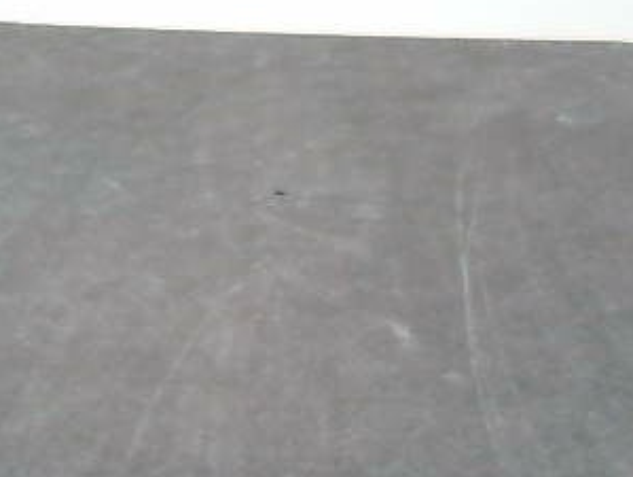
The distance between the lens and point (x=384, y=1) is 73.9 centimeters.
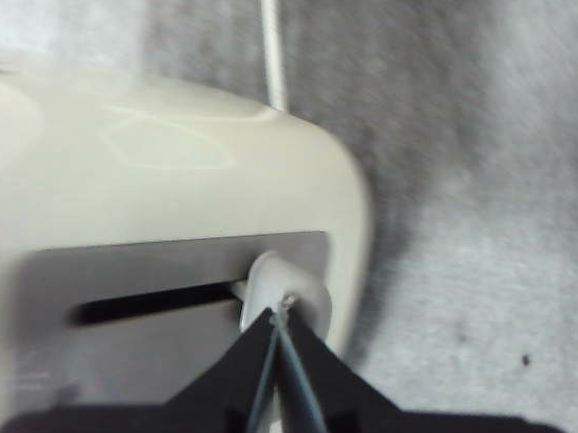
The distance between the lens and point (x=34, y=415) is 5.5 centimeters.
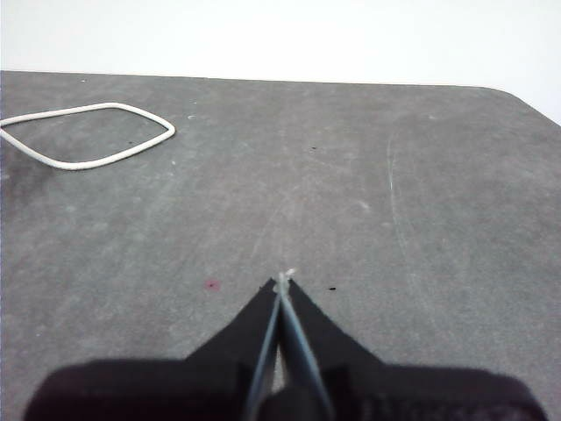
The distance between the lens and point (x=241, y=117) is 55.5 centimeters.
